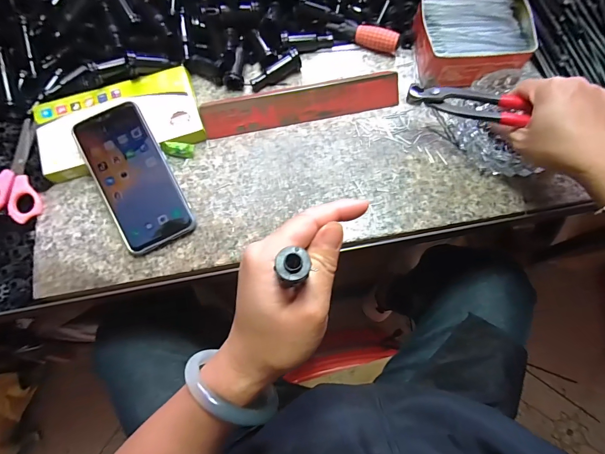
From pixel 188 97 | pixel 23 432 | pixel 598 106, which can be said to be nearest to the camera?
pixel 598 106

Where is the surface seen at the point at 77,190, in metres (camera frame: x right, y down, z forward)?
(-0.254, -0.040, 0.398)

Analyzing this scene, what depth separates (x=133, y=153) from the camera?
378 mm

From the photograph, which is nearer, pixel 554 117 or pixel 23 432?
pixel 554 117

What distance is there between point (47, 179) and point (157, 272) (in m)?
0.16

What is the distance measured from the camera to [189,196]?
38.7 cm

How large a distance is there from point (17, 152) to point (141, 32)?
0.655 feet

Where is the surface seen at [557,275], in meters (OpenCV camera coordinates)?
(0.814, 0.156, 1.014)

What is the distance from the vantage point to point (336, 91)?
1.332ft

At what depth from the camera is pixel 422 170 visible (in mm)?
385

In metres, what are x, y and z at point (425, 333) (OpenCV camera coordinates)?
(0.191, 0.166, 0.499)

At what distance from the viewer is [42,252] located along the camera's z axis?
37.5 centimetres

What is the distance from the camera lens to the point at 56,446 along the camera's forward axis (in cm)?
105.9

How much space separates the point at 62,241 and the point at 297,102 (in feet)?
1.00

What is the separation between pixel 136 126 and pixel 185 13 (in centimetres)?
15.7

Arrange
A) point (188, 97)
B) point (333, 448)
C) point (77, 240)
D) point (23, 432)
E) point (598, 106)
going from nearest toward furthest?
point (333, 448)
point (598, 106)
point (77, 240)
point (188, 97)
point (23, 432)

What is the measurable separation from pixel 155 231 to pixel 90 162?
0.10 m

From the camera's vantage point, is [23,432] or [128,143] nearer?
[128,143]

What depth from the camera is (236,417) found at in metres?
0.21

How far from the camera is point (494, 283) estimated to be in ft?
1.53

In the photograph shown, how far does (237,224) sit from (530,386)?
120.9cm

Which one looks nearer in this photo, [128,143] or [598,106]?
[598,106]

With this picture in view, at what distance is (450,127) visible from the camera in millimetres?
398
